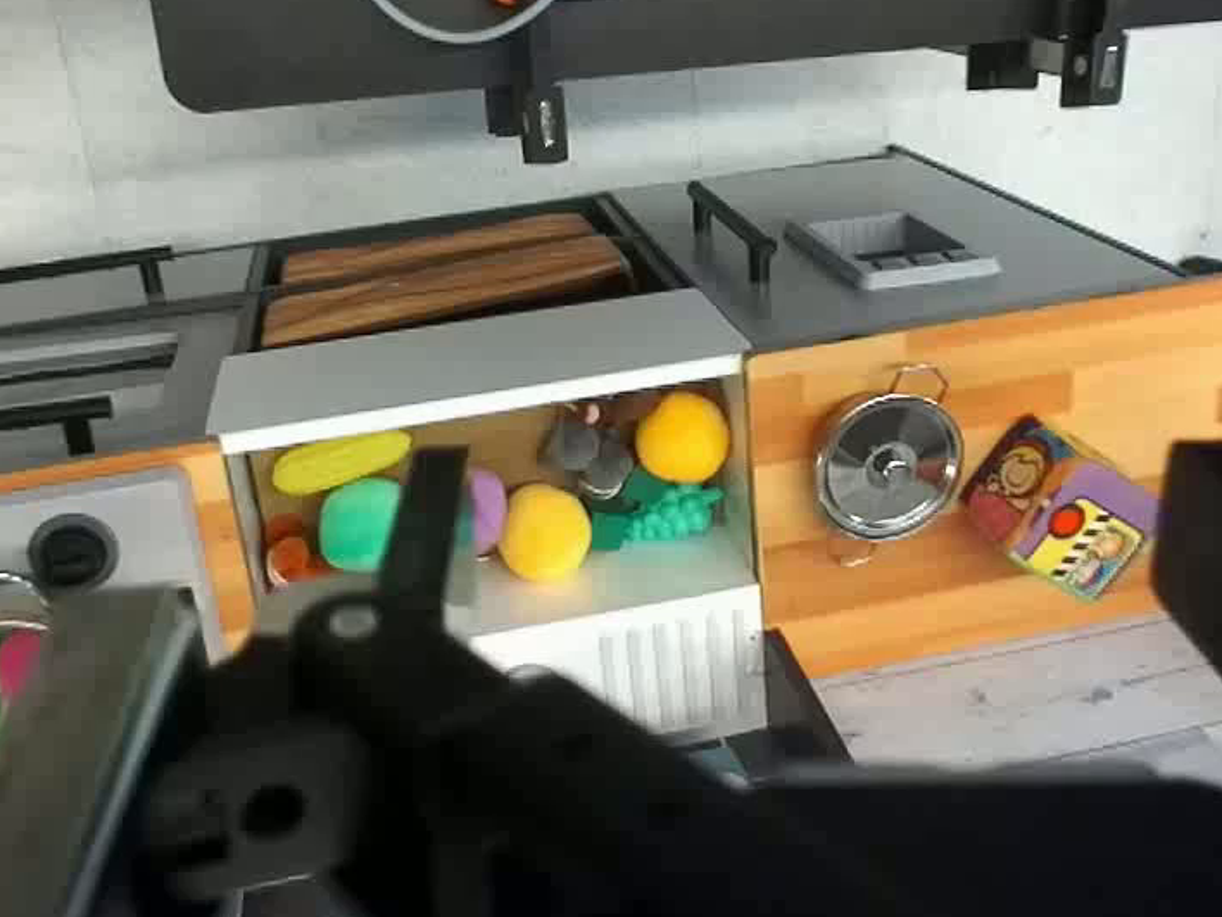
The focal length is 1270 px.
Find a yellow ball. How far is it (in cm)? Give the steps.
Position in the image: (684, 427)
Endpoints: (664, 478), (704, 398)
Apparent size = √((704 − 664)² + (478 − 398)²) = 89 px
True size ≈ 6.2 cm
Depth = focal length × true size ÷ apparent size = 1270 × 6.2 ÷ 89 = 88.5 cm
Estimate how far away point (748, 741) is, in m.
0.884
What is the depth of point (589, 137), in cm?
132.6
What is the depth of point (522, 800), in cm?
9.3
